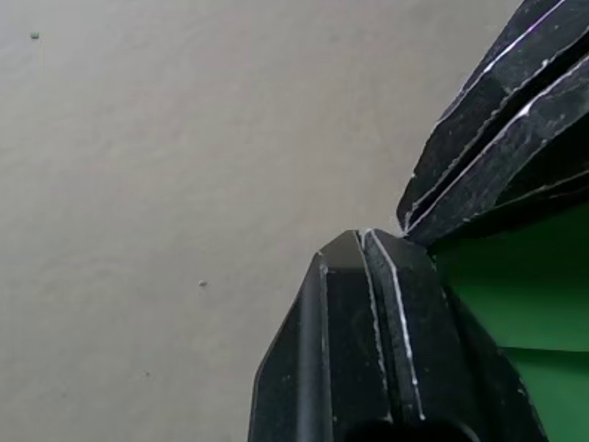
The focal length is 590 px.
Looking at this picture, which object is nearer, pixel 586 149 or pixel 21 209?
pixel 586 149

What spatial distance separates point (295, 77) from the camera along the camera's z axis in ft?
0.388

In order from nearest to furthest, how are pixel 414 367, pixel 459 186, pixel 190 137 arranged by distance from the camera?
1. pixel 414 367
2. pixel 459 186
3. pixel 190 137

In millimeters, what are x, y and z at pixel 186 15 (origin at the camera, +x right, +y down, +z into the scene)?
(-23, -43, 123)

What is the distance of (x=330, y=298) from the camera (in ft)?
0.254

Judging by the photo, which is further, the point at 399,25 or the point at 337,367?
the point at 399,25

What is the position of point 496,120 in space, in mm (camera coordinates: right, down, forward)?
(29, -14, 83)

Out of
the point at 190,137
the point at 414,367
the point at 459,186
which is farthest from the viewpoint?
the point at 190,137

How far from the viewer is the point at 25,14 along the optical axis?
0.126 m

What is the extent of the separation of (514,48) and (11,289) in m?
0.088

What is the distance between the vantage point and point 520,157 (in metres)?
0.077

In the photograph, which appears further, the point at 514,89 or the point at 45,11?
the point at 45,11

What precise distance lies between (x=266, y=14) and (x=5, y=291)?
0.241ft

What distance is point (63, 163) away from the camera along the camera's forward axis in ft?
0.357

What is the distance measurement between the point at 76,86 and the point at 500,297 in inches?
3.49

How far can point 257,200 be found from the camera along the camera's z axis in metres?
0.110

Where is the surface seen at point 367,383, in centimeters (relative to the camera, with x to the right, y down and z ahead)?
(0.8, 1.7, 6.1)

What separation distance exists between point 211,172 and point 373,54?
4.2cm

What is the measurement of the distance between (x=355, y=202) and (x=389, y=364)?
0.154 feet

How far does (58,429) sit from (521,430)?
0.218ft

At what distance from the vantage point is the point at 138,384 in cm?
9.1

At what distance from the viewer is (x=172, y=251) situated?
0.107 m

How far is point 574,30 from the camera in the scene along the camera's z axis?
0.075m
